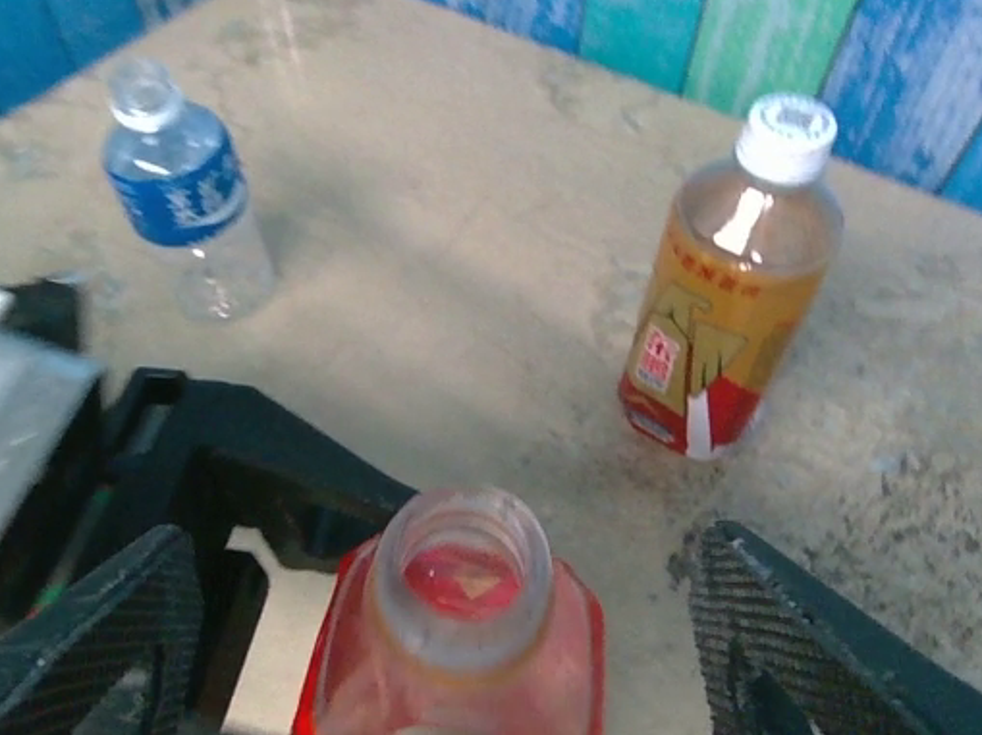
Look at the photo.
To put the amber tea bottle at pixel (724, 299) dead centre, is aiming the camera a bit more to the right the correct fix?
a: no b: yes
b
Along a one-metre shelf, which could you line up fewer of, end to end: the amber tea bottle at pixel (724, 299) or the white cap at pixel (786, 134)?
a: the white cap b: the amber tea bottle
b
